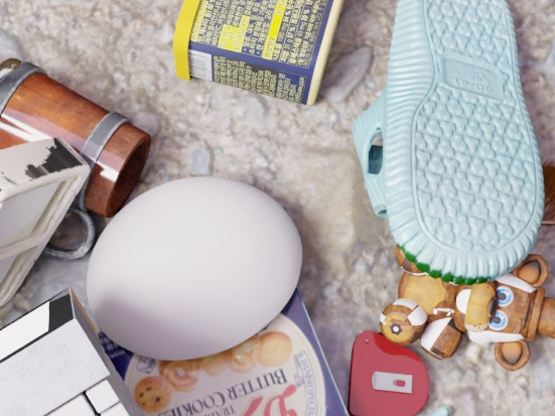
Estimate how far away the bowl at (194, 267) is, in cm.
61.2
